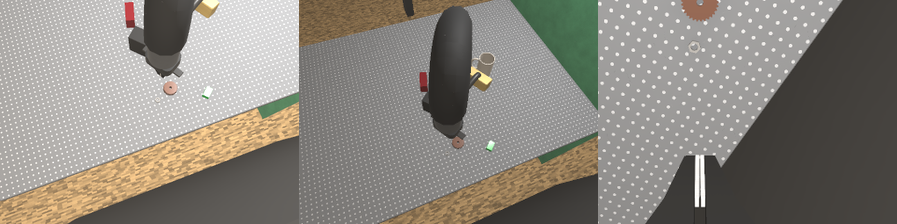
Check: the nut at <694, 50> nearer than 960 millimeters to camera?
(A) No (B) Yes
B
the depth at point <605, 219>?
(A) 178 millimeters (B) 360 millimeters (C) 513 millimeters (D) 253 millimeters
C
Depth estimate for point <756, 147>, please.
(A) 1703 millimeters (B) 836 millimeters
B
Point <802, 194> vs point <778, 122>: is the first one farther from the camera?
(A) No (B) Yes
A
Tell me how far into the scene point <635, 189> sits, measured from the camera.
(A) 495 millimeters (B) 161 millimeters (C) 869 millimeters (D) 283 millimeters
A
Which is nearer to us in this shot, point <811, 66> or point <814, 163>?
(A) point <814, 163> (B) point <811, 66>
A
